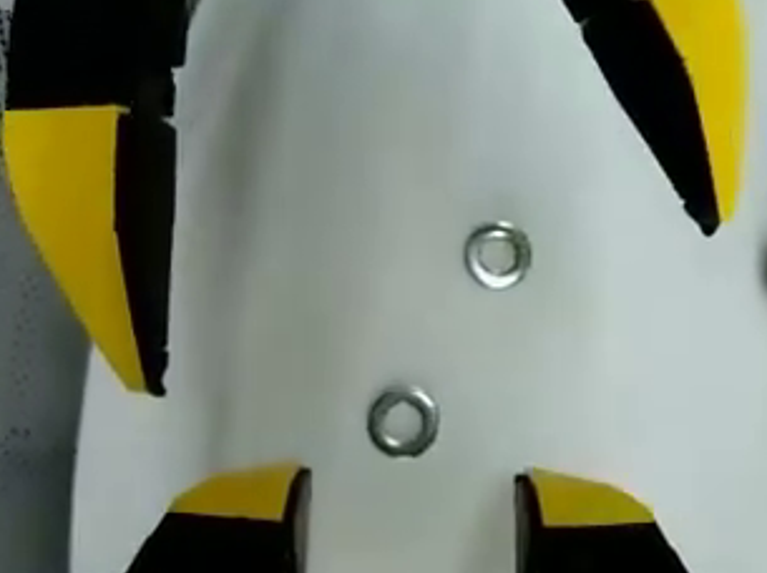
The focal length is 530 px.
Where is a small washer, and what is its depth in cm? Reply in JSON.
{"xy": [499, 242], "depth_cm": 15.4}
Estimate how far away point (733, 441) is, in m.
0.13
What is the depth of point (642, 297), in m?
0.15
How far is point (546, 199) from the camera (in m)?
0.16
